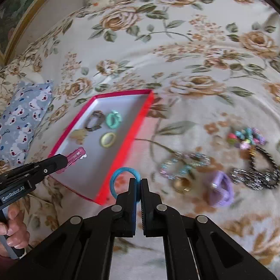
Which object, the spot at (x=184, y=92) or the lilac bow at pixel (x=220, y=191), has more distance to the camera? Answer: the spot at (x=184, y=92)
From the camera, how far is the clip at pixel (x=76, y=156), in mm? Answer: 188 mm
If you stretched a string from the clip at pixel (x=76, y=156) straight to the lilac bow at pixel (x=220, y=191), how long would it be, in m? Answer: 0.206 m
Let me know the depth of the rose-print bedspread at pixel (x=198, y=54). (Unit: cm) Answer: 38.0 cm
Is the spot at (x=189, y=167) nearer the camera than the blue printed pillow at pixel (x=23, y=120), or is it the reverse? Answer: the spot at (x=189, y=167)
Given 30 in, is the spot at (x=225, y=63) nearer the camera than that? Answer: yes
